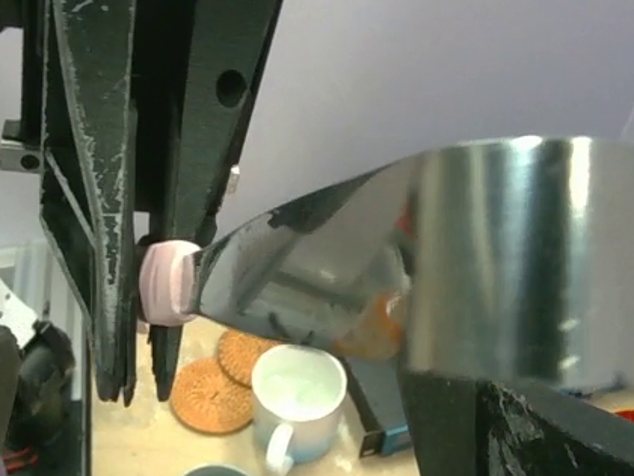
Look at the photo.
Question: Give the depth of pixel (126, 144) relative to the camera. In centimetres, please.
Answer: 16.0

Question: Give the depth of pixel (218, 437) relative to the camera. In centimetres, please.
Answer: 65.6

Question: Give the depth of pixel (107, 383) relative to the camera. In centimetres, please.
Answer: 15.5

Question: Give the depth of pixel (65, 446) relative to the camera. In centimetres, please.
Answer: 62.1

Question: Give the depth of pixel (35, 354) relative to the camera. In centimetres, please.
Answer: 54.7

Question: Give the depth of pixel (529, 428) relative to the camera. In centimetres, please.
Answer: 9.5

